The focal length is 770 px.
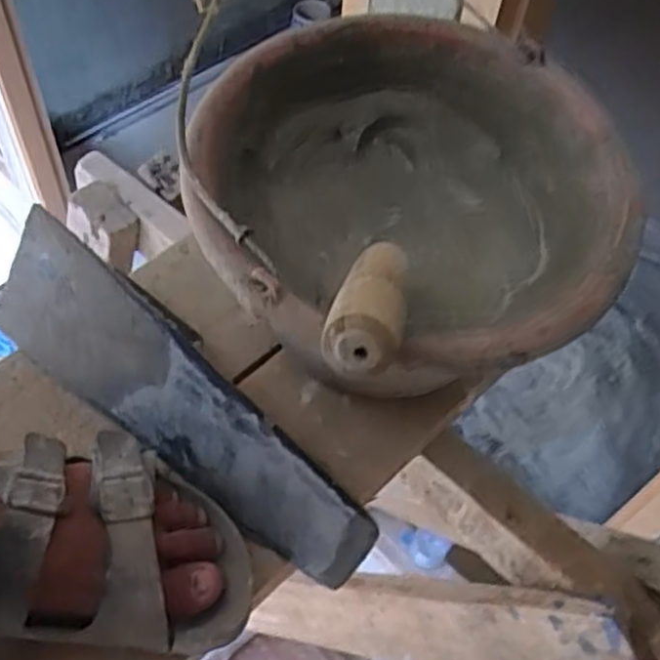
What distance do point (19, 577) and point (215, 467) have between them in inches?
5.17

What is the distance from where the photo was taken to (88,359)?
513 mm

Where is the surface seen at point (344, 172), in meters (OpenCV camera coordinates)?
(0.009, -0.107, 0.521)

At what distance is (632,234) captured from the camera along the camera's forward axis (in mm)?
429

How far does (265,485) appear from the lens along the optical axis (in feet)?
1.52

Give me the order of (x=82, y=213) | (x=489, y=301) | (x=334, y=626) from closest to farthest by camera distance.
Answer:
(x=489, y=301) < (x=82, y=213) < (x=334, y=626)

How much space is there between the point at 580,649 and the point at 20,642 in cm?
35.7

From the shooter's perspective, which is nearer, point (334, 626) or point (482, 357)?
point (482, 357)

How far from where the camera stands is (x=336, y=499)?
444mm

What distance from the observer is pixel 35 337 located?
50.5cm

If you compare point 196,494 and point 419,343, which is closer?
point 419,343

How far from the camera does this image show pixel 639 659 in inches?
19.68

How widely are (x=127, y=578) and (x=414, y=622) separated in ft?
1.02

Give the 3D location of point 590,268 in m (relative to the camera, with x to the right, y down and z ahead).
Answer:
(0.141, -0.033, 0.428)

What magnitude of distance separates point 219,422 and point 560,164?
0.27 m

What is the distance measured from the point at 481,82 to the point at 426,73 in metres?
0.04

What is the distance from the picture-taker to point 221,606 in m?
0.44

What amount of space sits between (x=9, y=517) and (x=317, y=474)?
0.561 feet

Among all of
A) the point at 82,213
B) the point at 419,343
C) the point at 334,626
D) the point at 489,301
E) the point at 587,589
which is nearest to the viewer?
the point at 419,343

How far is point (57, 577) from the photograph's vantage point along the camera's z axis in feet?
1.32

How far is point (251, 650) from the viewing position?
7.430 feet

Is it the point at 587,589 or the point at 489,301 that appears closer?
the point at 489,301

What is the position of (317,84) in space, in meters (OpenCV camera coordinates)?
(-0.008, -0.161, 0.502)
